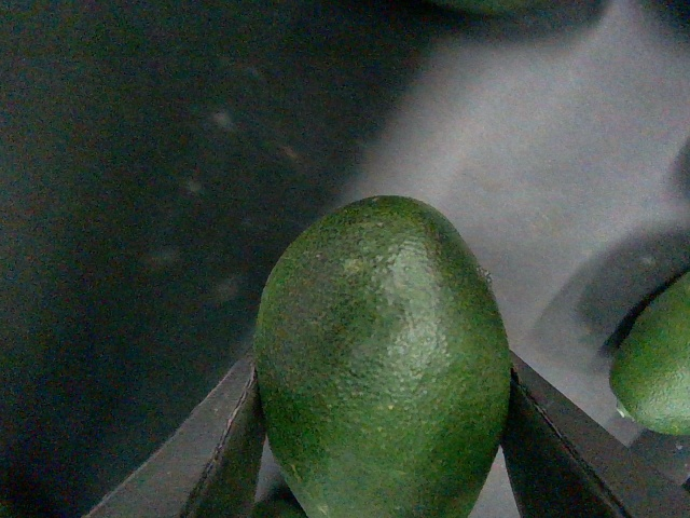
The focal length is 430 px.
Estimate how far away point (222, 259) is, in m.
0.227
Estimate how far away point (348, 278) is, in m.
0.078
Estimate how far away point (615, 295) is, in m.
0.187
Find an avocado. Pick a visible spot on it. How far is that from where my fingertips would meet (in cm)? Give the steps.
Where the fingertips would meet: pixel (378, 360), depth ≈ 10.0 cm
Avocado: pixel (383, 357), depth ≈ 7.4 cm
Forward = object depth - fingertip depth = 7.4 - 10.0 = -2.6 cm
Right of the fingertips ≈ -0.1 cm
Down from the fingertips ≈ -0.6 cm
Distance = √(forward² + right² + down²) = √((-2.6)² + (-0.1)² + (-0.6)²) = 2.7 cm
